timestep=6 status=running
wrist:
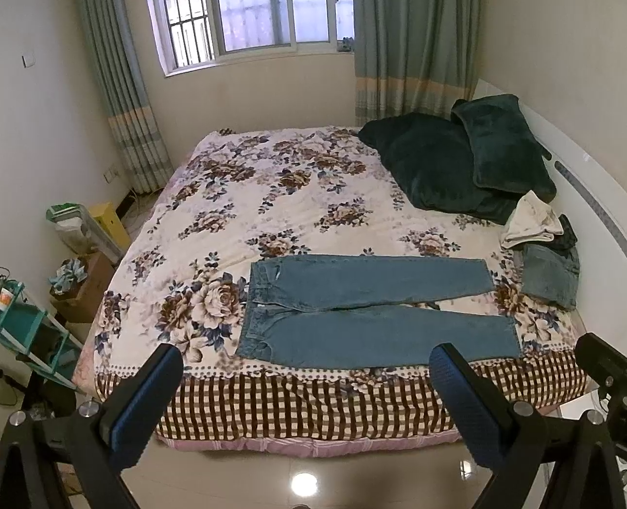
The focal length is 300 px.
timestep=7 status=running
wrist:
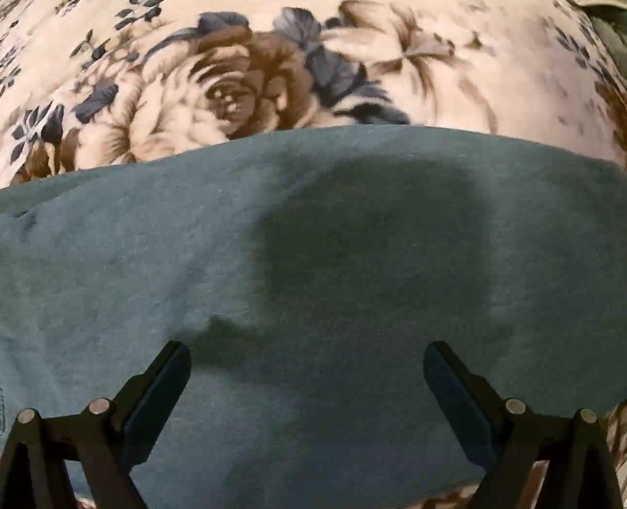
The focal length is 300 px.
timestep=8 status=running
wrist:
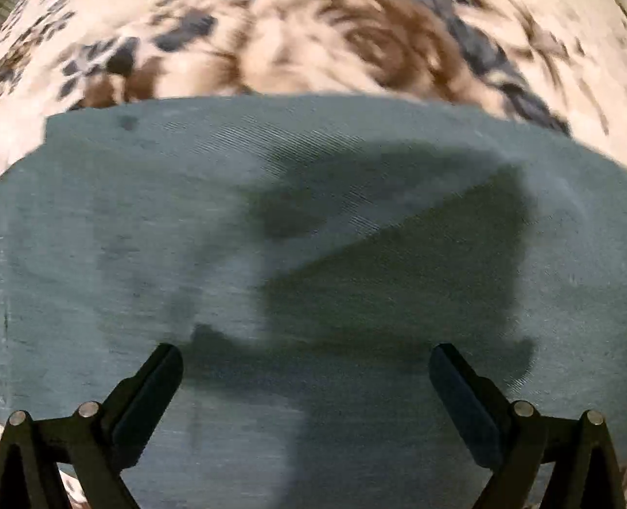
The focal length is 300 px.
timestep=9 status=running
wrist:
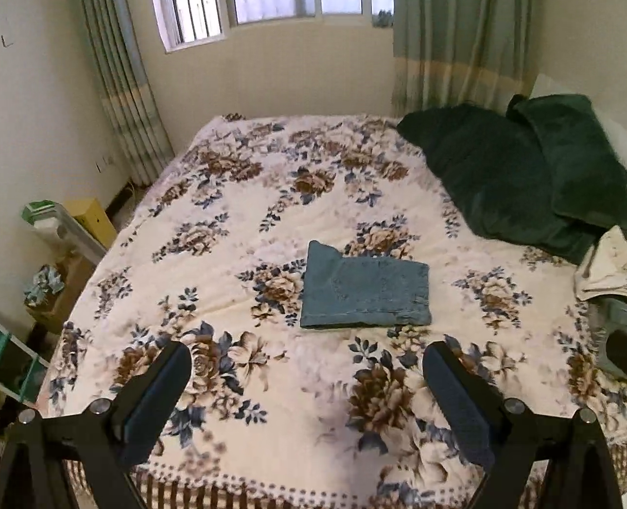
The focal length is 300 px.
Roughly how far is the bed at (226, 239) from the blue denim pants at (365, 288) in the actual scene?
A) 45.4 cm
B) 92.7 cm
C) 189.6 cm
A
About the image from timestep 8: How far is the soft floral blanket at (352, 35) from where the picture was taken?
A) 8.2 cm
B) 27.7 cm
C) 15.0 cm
C
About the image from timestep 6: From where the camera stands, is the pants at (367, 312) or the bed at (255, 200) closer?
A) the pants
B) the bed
A
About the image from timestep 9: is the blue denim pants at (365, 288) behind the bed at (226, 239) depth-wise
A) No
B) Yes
A
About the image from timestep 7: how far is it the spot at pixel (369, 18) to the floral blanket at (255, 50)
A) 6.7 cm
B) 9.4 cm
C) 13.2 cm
B
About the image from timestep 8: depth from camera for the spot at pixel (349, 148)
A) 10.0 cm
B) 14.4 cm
B
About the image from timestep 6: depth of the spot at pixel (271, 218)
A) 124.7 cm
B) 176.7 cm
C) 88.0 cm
A
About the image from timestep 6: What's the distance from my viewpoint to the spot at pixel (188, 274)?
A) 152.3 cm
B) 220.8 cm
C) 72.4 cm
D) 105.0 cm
D
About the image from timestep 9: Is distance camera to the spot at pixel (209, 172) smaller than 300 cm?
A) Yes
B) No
A
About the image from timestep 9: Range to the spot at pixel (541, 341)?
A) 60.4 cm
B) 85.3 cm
A
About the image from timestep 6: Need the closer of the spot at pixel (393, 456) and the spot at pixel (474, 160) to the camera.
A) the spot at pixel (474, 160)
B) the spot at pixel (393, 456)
B
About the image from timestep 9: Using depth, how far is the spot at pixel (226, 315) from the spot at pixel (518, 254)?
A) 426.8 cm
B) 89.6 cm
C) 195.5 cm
B
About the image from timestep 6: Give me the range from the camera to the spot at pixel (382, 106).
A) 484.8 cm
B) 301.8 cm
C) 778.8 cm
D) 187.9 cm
D
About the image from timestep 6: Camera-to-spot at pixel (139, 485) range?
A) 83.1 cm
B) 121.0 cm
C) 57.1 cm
A
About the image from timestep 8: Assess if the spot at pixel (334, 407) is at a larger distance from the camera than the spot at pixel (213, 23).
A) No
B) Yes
A
